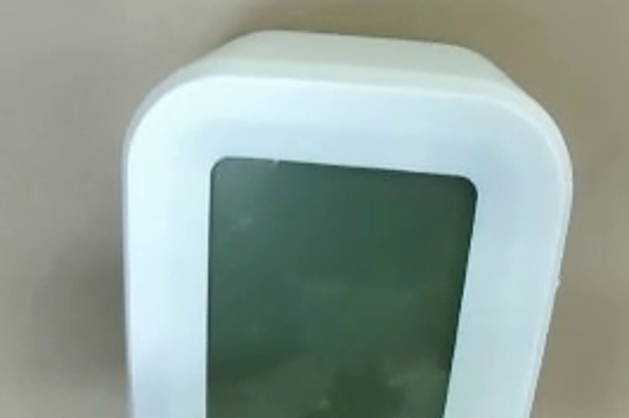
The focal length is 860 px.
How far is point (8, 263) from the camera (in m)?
0.19
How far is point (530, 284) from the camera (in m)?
0.13
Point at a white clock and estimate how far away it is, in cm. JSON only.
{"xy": [346, 204], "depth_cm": 12.7}
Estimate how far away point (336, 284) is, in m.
0.13
